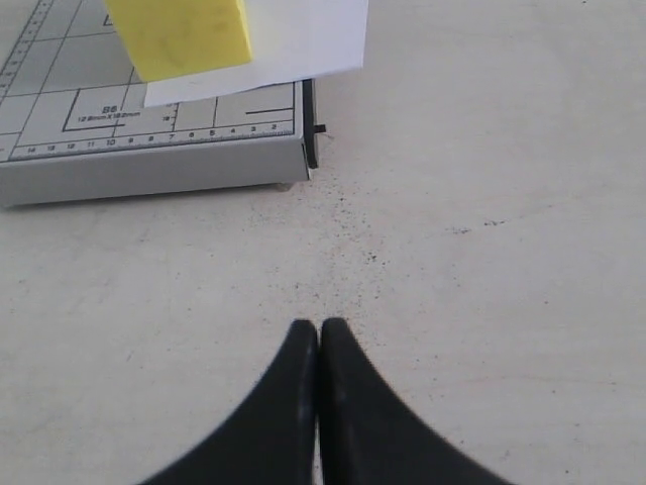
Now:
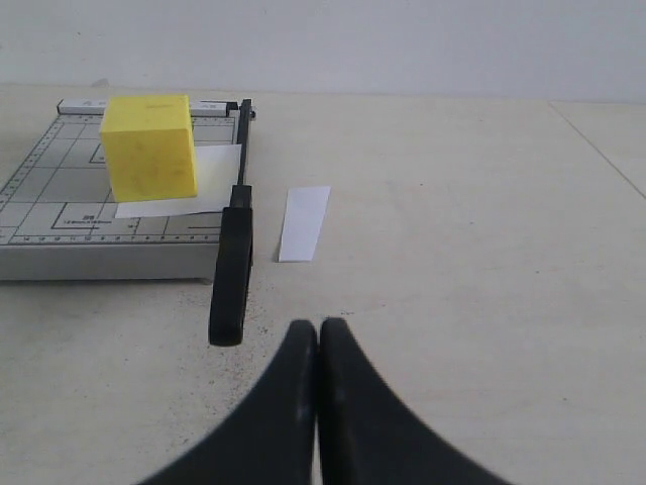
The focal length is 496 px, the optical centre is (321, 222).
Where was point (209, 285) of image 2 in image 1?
[287, 192]
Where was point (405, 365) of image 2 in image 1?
[598, 304]
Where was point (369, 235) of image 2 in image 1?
[512, 94]
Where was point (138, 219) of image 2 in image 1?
[176, 106]
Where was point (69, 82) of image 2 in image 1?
out of view
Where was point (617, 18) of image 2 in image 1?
out of view
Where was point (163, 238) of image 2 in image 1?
[212, 134]
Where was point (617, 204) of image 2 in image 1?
out of view
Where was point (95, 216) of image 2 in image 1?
[118, 107]
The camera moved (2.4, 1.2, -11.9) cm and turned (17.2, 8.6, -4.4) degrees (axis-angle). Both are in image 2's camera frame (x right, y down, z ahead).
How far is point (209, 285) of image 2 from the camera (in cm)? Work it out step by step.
Match in image 1: (287, 192)
Lens distortion: small
With the camera's turn undone = (287, 192) rotated by (-17.2, -8.6, 4.4) degrees = (205, 339)
Parallax in y = 339 − 285 = 54 px
Pixels from centre = 339 − 222 = 117 px
Depth = (focal length × move down − pixels from centre × move ahead) / parallax = (496 × 1.2 − 117 × (-11.9)) / 54 = (595.2 − (-1392.3)) / 54 = 1987.5 / 54 = 36.8 cm
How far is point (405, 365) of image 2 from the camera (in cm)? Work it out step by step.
Match in image 1: (598, 304)
Lens distortion: small
With the camera's turn undone = (598, 304) rotated by (-17.2, -8.6, 4.4) degrees = (517, 478)
Parallax in y = 478 − 365 = 113 px
Pixels from centre = 478 − 222 = 256 px
Depth = (focal length × move down − pixels from centre × move ahead) / parallax = (496 × 1.2 − 256 × (-11.9)) / 113 = (595.2 − (-3046.4)) / 113 = 3641.6 / 113 = 32.2 cm
